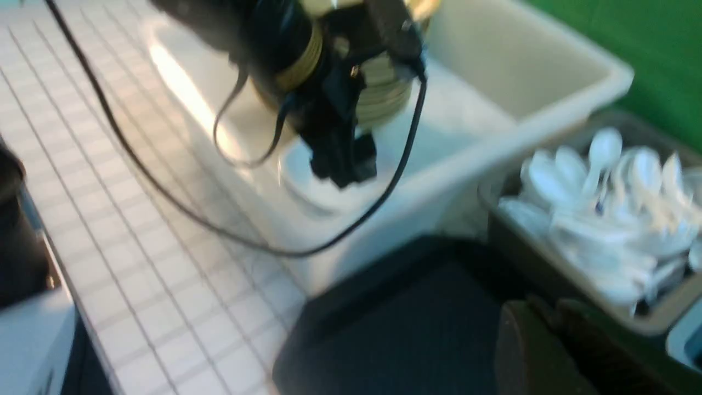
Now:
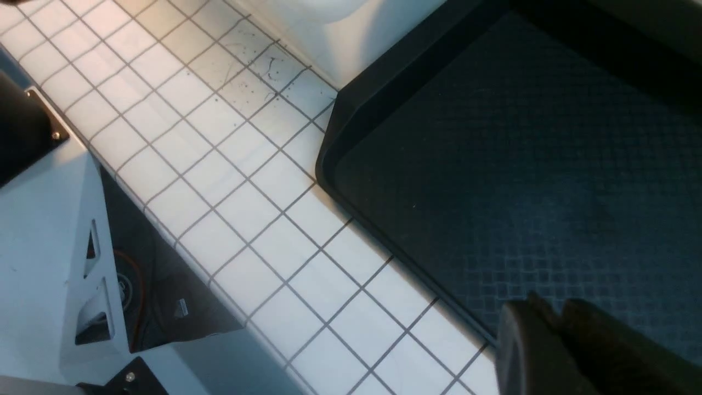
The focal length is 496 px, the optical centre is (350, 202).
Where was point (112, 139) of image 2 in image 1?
[100, 300]
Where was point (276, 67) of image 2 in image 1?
[258, 263]
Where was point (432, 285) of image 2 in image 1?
out of view
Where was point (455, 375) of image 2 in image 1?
out of view
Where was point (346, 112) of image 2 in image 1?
[312, 320]
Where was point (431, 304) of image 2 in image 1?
out of view
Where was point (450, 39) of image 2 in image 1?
[406, 276]
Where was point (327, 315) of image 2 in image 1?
out of view
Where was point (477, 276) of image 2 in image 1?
out of view
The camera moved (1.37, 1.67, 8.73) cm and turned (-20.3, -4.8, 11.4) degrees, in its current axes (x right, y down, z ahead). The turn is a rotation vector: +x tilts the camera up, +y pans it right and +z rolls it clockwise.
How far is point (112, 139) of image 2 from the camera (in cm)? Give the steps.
Match in image 1: (100, 300)
Lens distortion: small
With the camera's turn undone = (100, 300) rotated by (20.3, 4.8, -11.4) degrees = (161, 164)
Disparity in x = 161 - 112 = 49 px
Pixels from centre = 161 - 350 = -189 px
Depth = (focal length * move right - pixels from centre * move ahead) / disparity = (496 * 1.37 - (-189) * 8.73) / 49 = (679.52 - (-1649.97)) / 49 = 2329.49 / 49 = 47.5 cm
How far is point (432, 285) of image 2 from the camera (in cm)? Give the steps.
Match in image 1: out of view, so can't triangulate
Depth by eye ~ 38.1 cm
